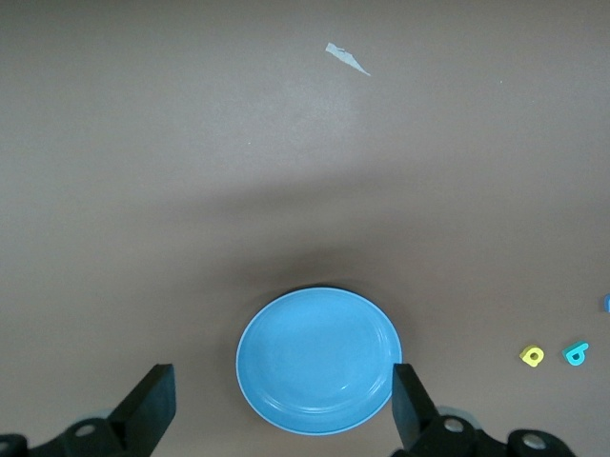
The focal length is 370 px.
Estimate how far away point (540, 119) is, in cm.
41.2
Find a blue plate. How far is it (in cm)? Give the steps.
Location: (318, 352)
Edges: (236, 361), (400, 361)
Size in pixels = 400 - 236 = 164 px
Real size ≈ 19.6 cm
Depth = focal length * real size / size in pixels = 370 * 19.6 / 164 = 44.2 cm
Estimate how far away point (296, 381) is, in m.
0.46
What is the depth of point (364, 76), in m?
0.39
